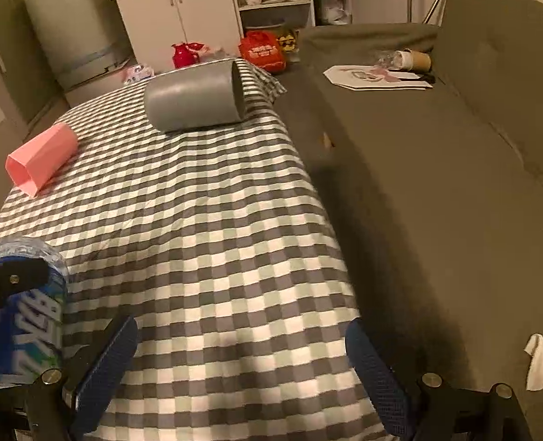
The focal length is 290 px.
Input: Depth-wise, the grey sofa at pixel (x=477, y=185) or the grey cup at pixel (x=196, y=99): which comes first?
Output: The grey cup is the nearer one.
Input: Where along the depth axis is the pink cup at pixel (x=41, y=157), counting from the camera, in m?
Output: Approximately 0.260 metres.
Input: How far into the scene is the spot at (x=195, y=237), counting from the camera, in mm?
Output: The camera is 206 millimetres from the spot at (x=195, y=237).
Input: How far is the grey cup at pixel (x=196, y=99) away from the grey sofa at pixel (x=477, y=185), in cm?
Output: Straight line: 56.7 centimetres.
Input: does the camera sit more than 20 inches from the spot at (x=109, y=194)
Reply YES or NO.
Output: NO
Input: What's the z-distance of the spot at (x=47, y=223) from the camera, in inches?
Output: Maybe 9.5 inches.
